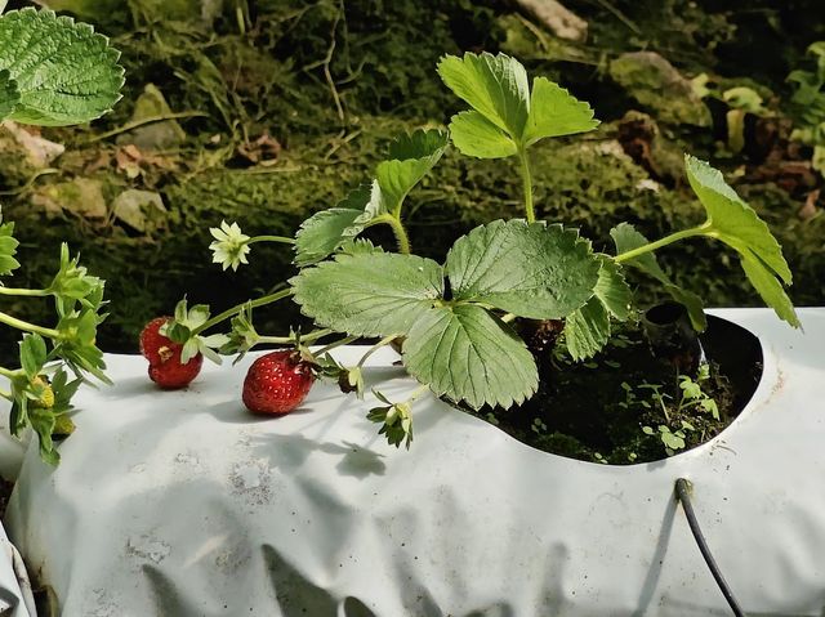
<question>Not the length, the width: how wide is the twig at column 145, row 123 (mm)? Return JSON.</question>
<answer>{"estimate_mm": 4}</answer>
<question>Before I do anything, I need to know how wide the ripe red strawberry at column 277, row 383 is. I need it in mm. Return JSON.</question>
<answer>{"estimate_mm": 30}</answer>
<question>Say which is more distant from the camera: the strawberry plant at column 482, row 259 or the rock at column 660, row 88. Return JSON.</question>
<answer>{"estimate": "rock"}</answer>
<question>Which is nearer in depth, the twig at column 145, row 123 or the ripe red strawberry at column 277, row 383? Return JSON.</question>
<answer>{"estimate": "ripe red strawberry"}</answer>
